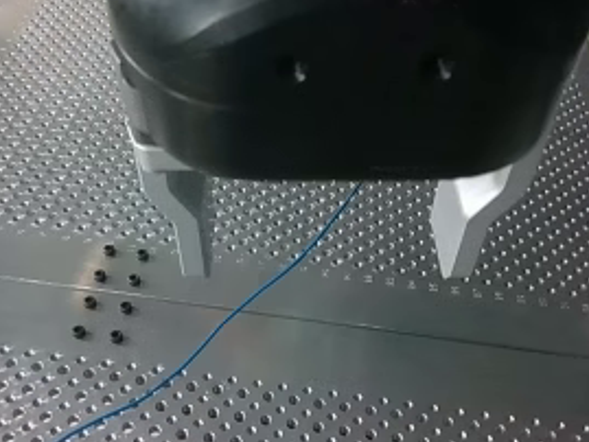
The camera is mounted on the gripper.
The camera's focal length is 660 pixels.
is the strip @ (414,355) further away than 40 inches from cam
No.
Which has the larger distance to the camera, pixel (14,408) or pixel (84,103)?
Pixel (84,103).
How far away from the viewer does pixel (579,79) sit? Use inches.
Approx. 35.4 inches.
